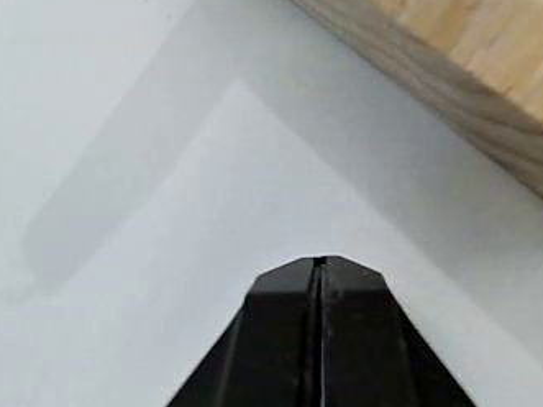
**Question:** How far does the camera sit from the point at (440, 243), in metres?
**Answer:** 0.09 m.

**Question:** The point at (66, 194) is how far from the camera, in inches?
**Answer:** 6 in.

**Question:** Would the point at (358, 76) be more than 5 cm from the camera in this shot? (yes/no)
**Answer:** Yes.

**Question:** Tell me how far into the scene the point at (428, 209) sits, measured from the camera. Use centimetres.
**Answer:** 10 cm.

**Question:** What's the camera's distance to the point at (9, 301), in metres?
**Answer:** 0.14 m.

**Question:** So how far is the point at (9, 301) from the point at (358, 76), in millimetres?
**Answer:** 107 mm.

